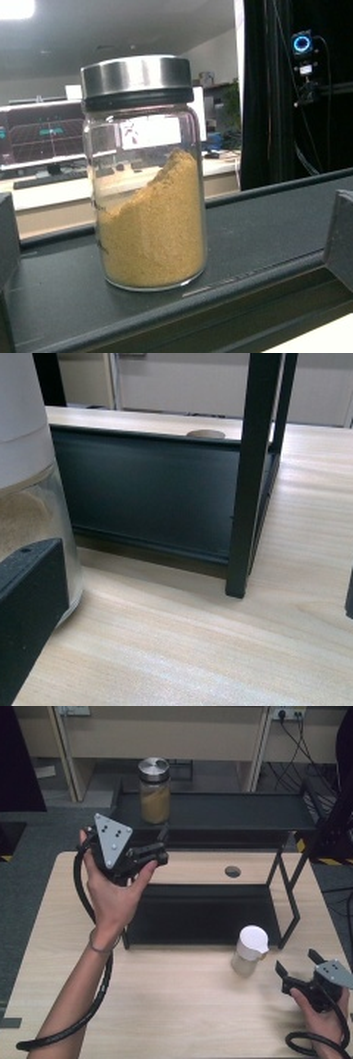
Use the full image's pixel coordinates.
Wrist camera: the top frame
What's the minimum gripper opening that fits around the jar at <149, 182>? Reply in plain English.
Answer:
roughly 58 millimeters
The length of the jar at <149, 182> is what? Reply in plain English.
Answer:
My estimate is 112 millimeters.
